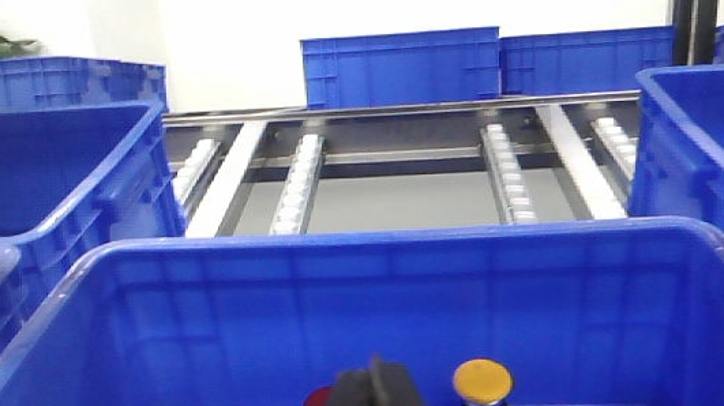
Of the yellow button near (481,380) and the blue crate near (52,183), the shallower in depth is the yellow button.
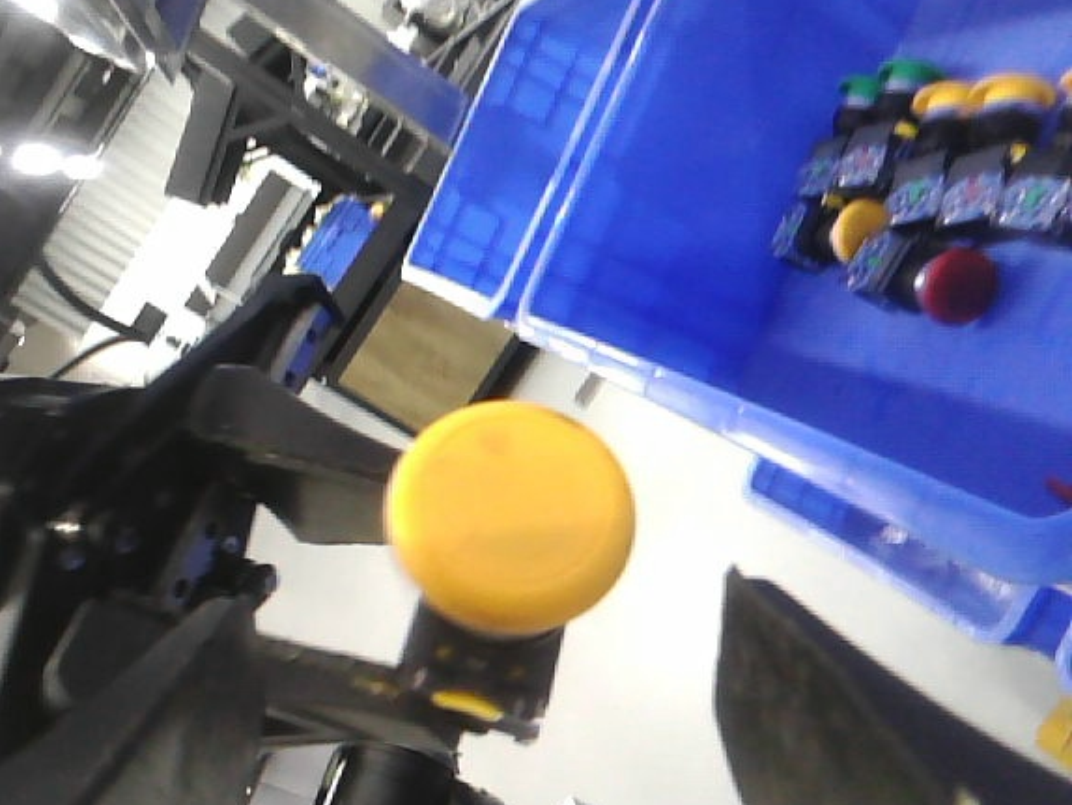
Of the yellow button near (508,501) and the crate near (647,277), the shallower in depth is the yellow button.
